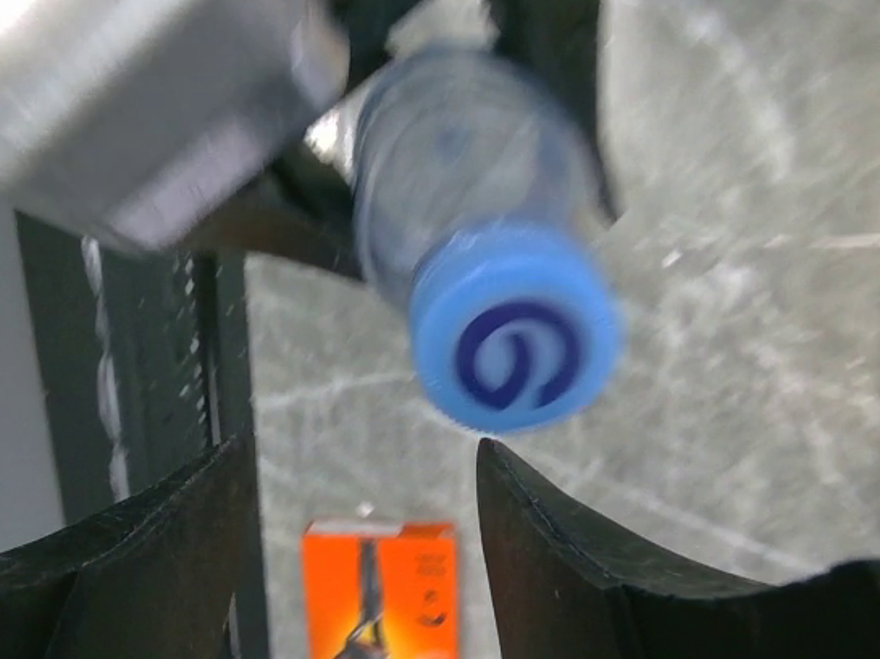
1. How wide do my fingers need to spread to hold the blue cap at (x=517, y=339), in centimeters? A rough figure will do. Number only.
3
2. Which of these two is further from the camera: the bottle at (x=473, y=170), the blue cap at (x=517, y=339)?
bottle
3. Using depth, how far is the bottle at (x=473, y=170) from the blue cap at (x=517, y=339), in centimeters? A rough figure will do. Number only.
5
